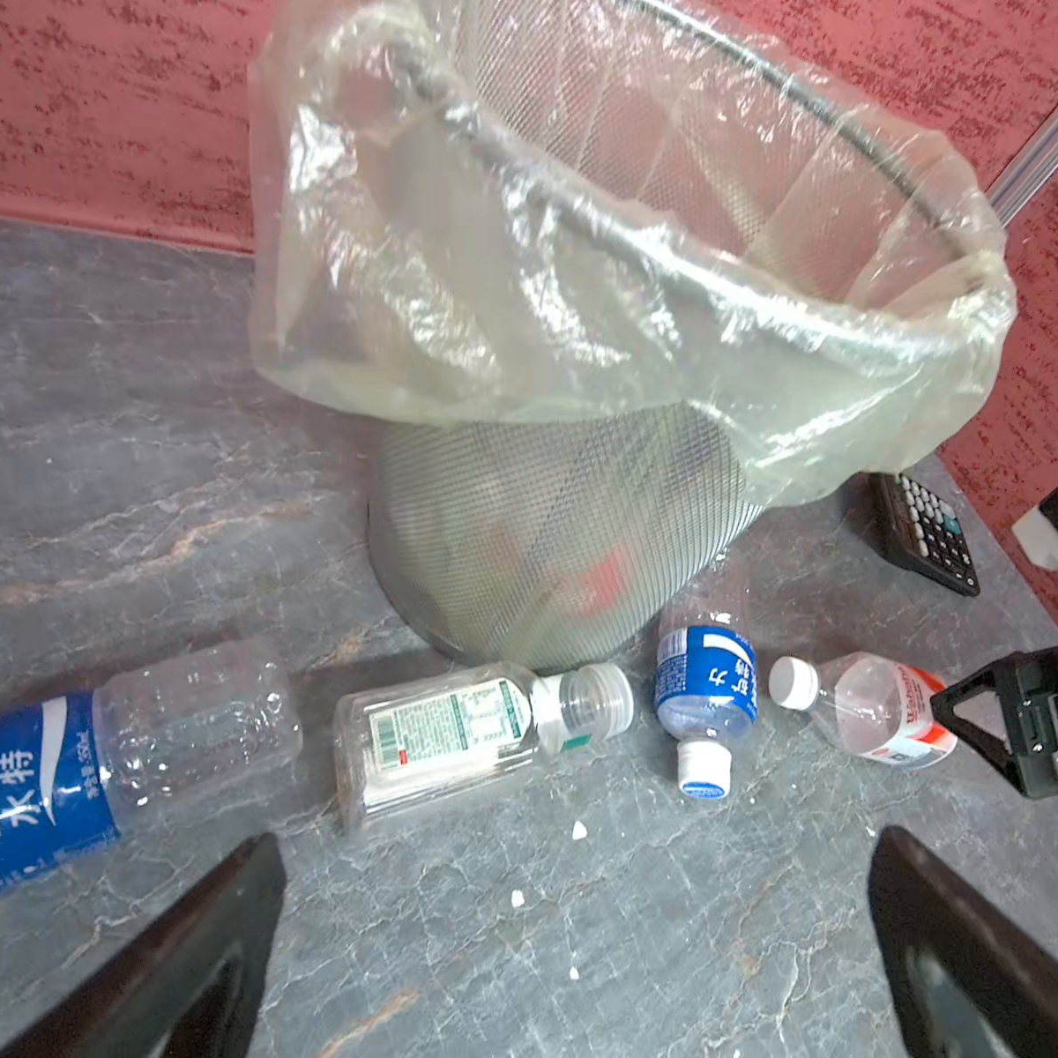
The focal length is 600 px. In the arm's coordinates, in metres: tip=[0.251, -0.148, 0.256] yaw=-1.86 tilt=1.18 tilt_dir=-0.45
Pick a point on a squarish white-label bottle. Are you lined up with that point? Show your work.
Squarish white-label bottle: pixel (459, 733)
Going straight down, the gripper lands at: (382, 988)
Offset right in the picture ≈ 0.013 m
Offset up in the picture ≈ 0.092 m
Picture right, in the arm's axes = (cos(yaw), sin(yaw)) = (cos(-1.86), sin(-1.86)) = (-0.285, -0.958)
Picture up, in the arm's axes = (-sin(yaw), cos(yaw)) = (0.958, -0.285)
Move = offset right × picture right + offset up × picture up = 0.013 × (-0.285, -0.958) + 0.092 × (0.958, -0.285) = (0.084, -0.039) m
Goal = tip + move = (0.251, -0.148) + (0.084, -0.039) = (0.335, -0.187) m
Length of the move = √(0.084² + (-0.039)²) = 0.093 m
Lined up (within 0.02 m)? 0.093 ≥ 0.02, so no
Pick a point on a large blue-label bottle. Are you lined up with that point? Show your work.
Large blue-label bottle: pixel (20, 789)
Going straight down, the gripper lands at: (382, 988)
Offset right in the picture ≈ -0.148 m
Offset up in the picture ≈ 0.051 m
Picture right, in the arm's axes = (cos(yaw), sin(yaw)) = (cos(-1.86), sin(-1.86)) = (-0.285, -0.958)
Picture up, in the arm's axes = (-sin(yaw), cos(yaw)) = (0.958, -0.285)
Move = offset right × picture right + offset up × picture up = -0.148 × (-0.285, -0.958) + 0.051 × (0.958, -0.285) = (0.091, 0.127) m
Goal = tip + move = (0.251, -0.148) + (0.091, 0.127) = (0.342, -0.021) m
Length of the move = √(0.091² + 0.127²) = 0.156 m
Lined up (within 0.02 m)? 0.156 ≥ 0.02, so no
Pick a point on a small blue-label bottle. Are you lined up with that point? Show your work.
Small blue-label bottle: pixel (705, 686)
Going straight down, the gripper lands at: (382, 988)
Offset right in the picture ≈ 0.158 m
Offset up in the picture ≈ 0.136 m
Picture right, in the arm's axes = (cos(yaw), sin(yaw)) = (cos(-1.86), sin(-1.86)) = (-0.285, -0.958)
Picture up, in the arm's axes = (-sin(yaw), cos(yaw)) = (0.958, -0.285)
Move = offset right × picture right + offset up × picture up = 0.158 × (-0.285, -0.958) + 0.136 × (0.958, -0.285) = (0.085, -0.190) m
Goal = tip + move = (0.251, -0.148) + (0.085, -0.190) = (0.336, -0.338) m
Length of the move = √(0.085² + (-0.190)²) = 0.208 m
Lined up (within 0.02 m)? 0.208 ≥ 0.02, so no
